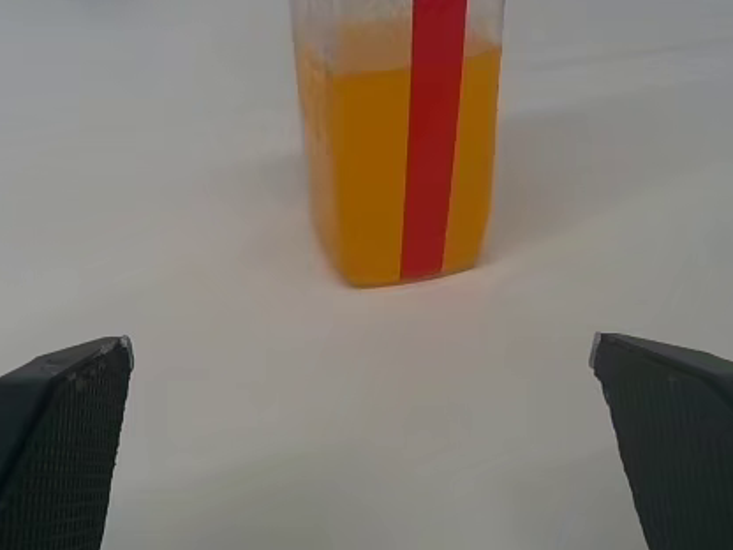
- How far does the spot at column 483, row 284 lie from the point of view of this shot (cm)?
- 18.6 cm
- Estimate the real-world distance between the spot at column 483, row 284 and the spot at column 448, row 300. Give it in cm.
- 1.2 cm
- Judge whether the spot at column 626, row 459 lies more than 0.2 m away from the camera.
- No
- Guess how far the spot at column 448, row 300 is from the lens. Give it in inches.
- 7.1 in
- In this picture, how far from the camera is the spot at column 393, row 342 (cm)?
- 16.8 cm
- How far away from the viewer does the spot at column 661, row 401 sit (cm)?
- 8.8 cm
